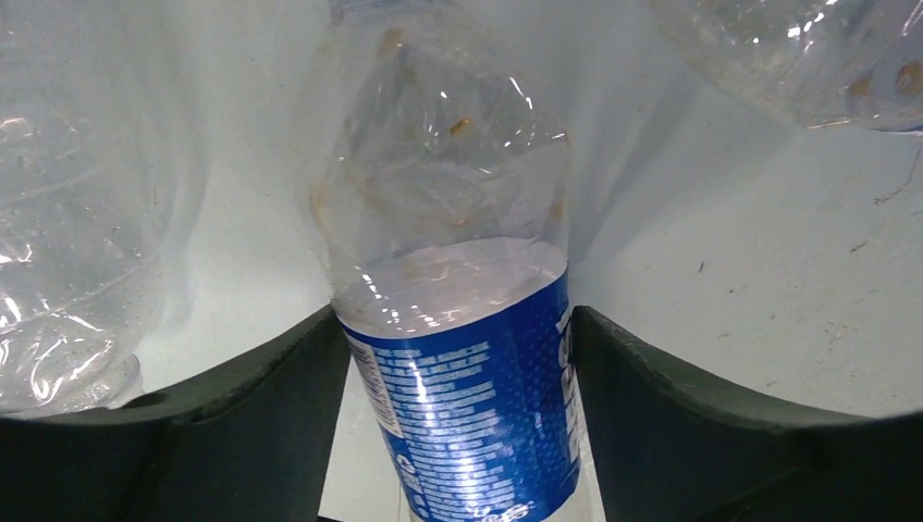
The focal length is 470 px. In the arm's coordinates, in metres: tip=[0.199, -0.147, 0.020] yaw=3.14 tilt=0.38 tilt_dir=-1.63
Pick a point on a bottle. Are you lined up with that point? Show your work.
Bottle: pixel (437, 200)
Spot straight below the gripper: (457, 317)
Error right in the picture ≈ -0.005 m
Error up in the picture ≈ 0.044 m
Picture right, in the arm's axes = (cos(yaw), sin(yaw)) = (cos(3.14), sin(3.14)) = (-1.000, 0.002)
Picture up, in the arm's axes = (-sin(yaw), cos(yaw)) = (-0.002, -1.000)
Move = error right × picture right + error up × picture up = -0.005 × (-1.000, 0.002) + 0.044 × (-0.002, -1.000) = (0.005, -0.044) m
Goal = tip + move = (0.199, -0.147) + (0.005, -0.044) = (0.204, -0.191) m
Length of the move = √(0.005² + (-0.044)²) = 0.044 m
Lined up (within 0.02 m)? 0.044 ≥ 0.02, so no
